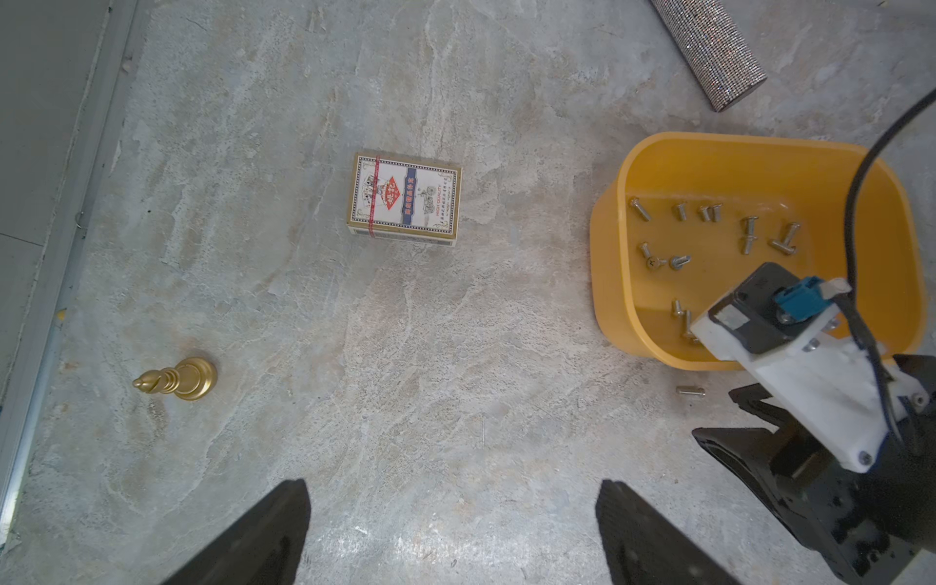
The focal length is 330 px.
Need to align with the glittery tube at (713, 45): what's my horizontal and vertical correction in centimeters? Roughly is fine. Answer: Shift it 23 centimeters right and 15 centimeters up.
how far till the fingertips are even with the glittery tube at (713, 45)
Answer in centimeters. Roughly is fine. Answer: About 30 centimeters along the axis.
